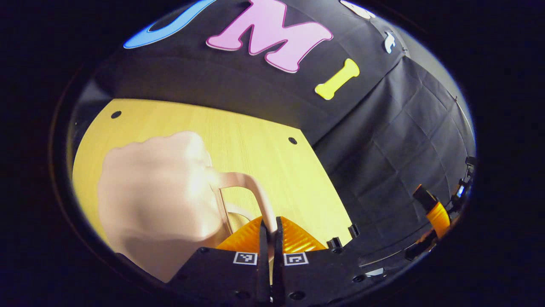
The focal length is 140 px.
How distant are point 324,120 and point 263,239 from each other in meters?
0.810

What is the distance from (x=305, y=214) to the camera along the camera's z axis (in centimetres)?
41.2

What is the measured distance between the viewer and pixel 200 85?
392mm

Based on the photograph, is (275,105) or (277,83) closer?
(277,83)

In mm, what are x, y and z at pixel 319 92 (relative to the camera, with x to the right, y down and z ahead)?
(223, -339, 549)

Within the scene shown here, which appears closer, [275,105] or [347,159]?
[275,105]

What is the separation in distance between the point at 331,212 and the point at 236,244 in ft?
1.680

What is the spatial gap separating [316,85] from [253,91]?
285 mm

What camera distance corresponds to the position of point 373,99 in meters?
0.608

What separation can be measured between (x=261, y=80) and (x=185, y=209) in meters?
0.521

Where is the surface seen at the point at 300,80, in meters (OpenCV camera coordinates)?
(0.121, -0.359, 0.485)

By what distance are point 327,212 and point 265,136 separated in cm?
44.8

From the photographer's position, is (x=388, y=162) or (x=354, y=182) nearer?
(x=388, y=162)

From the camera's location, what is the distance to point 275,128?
2.287 feet

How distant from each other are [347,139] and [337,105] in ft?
0.903

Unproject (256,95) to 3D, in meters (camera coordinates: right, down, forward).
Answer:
(-0.067, -0.288, 0.517)

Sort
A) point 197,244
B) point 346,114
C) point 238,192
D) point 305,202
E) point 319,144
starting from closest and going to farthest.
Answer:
point 197,244, point 238,192, point 305,202, point 346,114, point 319,144

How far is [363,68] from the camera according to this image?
424 millimetres

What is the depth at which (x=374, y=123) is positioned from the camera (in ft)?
2.097

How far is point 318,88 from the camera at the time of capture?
530mm

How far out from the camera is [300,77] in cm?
46.8

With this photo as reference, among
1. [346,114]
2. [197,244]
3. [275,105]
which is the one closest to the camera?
[197,244]

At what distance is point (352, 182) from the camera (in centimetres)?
78.5
